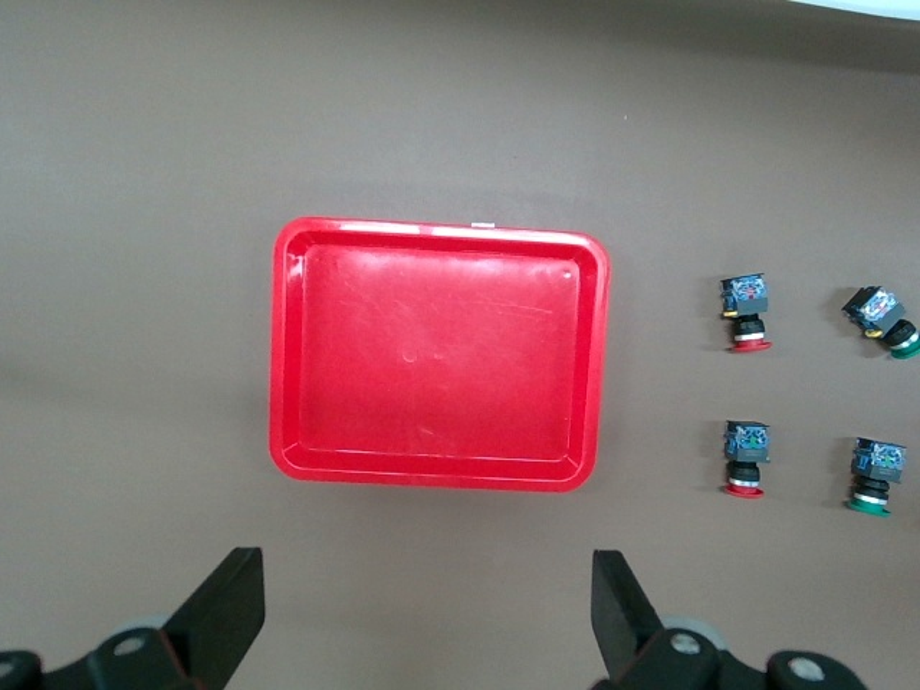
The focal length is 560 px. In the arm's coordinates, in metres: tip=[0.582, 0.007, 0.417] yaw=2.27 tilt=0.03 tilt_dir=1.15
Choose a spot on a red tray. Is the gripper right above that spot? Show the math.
Red tray: at (439, 348)
Going straight down, the gripper lands at: (449, 363)
Error right in the image ≈ -0.011 m
Error up in the image ≈ 0.015 m
Image right, in the arm's axes = (cos(yaw), sin(yaw)) = (cos(2.27), sin(2.27)) = (-0.644, 0.765)
Image up, in the arm's axes = (-sin(yaw), cos(yaw)) = (-0.765, -0.644)
Move = error right × image right + error up × image up = -0.011 × (-0.644, 0.765) + 0.015 × (-0.765, -0.644) = (-0.004, -0.018) m
New position = tip + move = (0.582, 0.007) + (-0.004, -0.018) = (0.578, -0.011) m
Length of the move = √((-0.004)² + (-0.018)²) = 0.018 m
Lined up (within 0.02 m)? 0.018 < 0.02, so yes
